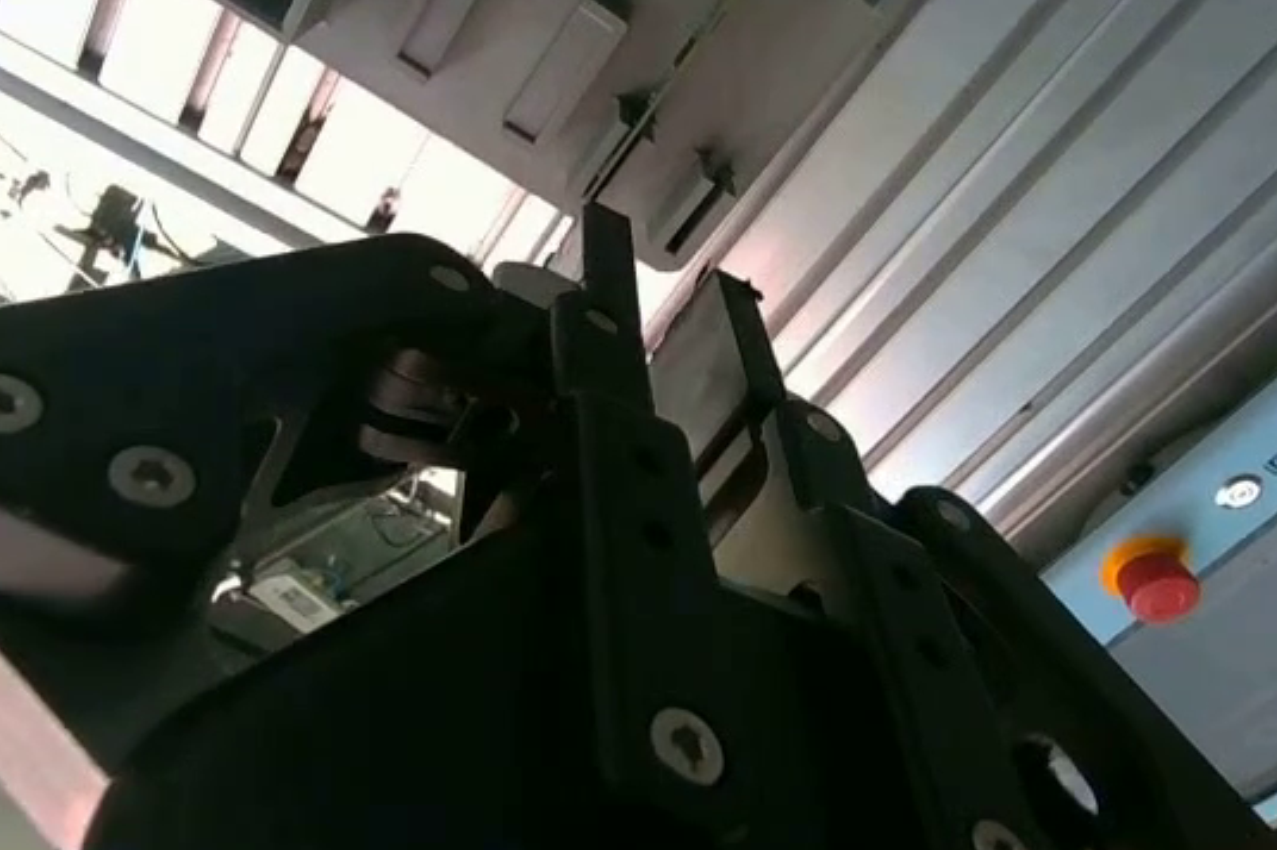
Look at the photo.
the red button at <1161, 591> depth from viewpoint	38.4 cm.
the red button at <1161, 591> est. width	2.8 cm.
